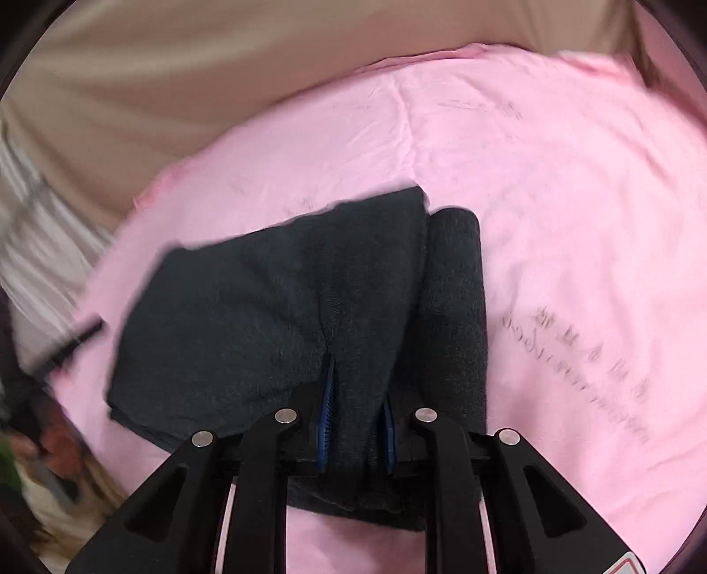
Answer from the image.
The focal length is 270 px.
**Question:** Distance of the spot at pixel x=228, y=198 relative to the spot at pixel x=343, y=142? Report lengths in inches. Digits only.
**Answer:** 8

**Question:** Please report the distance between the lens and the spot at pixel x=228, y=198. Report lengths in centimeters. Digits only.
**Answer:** 36

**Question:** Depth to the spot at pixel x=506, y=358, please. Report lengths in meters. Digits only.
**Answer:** 0.12

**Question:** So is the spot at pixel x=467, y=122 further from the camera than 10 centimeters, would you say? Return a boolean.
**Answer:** true

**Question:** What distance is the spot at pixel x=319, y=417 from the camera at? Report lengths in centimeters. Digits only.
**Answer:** 8

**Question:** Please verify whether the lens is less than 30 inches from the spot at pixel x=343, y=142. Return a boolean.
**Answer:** true

